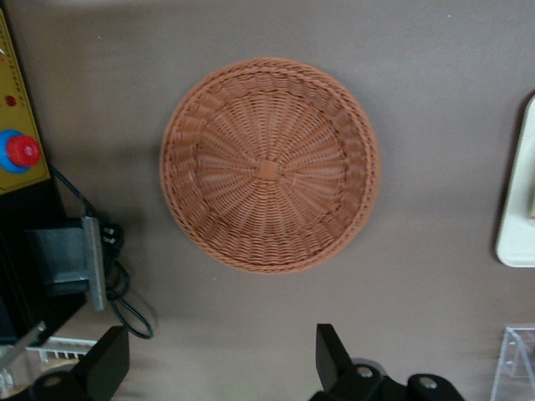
(1) Width of the basket at 270,160 please.
Solution: about 29.0 centimetres
